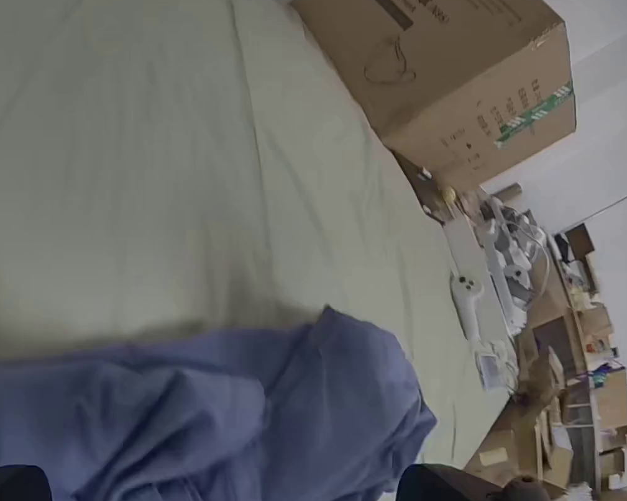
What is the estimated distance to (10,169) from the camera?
0.152 m

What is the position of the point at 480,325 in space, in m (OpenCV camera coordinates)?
(0.370, 0.146, 0.722)

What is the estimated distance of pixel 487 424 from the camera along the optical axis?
0.565 m

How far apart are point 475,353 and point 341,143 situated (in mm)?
455

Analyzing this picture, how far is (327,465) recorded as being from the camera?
0.188m

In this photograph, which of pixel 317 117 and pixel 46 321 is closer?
pixel 46 321

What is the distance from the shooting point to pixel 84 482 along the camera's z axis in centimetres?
11.1

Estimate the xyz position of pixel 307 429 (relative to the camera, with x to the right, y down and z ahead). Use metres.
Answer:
(0.000, 0.107, 0.194)

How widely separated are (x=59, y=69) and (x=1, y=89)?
0.055m

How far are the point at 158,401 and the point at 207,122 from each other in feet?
0.836

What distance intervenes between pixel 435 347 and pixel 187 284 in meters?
0.390

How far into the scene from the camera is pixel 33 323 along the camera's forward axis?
131 millimetres

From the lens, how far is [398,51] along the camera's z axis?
0.731m

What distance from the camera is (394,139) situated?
2.476ft

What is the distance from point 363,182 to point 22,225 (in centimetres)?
45.5

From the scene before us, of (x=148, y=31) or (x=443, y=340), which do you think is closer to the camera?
(x=148, y=31)

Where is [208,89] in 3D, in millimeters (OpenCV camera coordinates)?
(-100, -173, 340)

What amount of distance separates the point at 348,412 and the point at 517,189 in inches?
110.83

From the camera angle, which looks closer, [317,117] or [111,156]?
[111,156]

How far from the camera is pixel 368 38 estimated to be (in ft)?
2.550

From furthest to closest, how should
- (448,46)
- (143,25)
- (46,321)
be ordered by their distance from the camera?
(448,46)
(143,25)
(46,321)

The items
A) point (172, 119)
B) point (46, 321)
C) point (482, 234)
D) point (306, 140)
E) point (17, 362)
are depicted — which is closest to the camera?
point (17, 362)

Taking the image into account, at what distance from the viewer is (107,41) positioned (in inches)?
10.41
